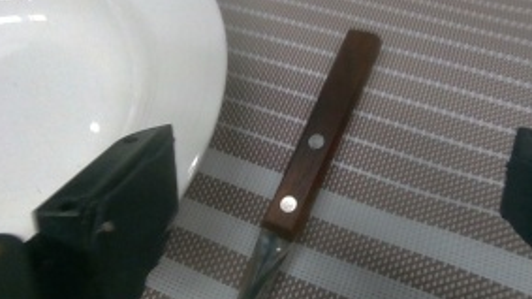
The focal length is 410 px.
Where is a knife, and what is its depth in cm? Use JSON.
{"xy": [282, 222], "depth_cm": 14.3}
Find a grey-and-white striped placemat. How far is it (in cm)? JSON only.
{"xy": [414, 277], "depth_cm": 13.7}
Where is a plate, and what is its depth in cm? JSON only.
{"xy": [64, 46], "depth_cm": 19.2}
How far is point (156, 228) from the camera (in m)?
0.081
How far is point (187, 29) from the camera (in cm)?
16.1
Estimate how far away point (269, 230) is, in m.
0.145
